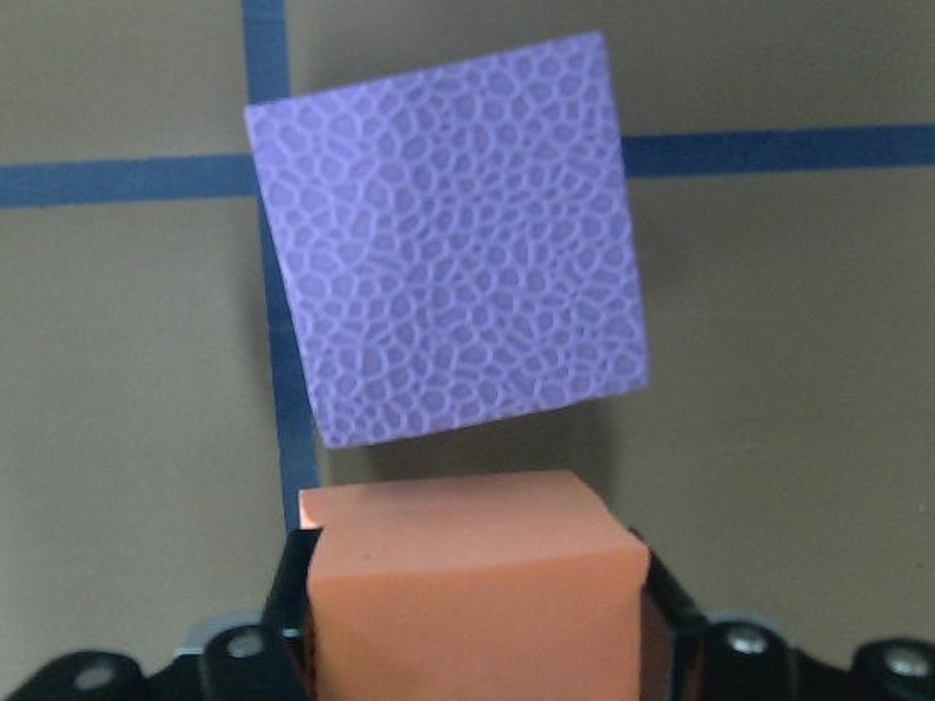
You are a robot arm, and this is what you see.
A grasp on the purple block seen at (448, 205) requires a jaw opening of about 5.8 centimetres.
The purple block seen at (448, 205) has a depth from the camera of 13.0 centimetres.
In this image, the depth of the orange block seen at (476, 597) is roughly 13.5 centimetres.
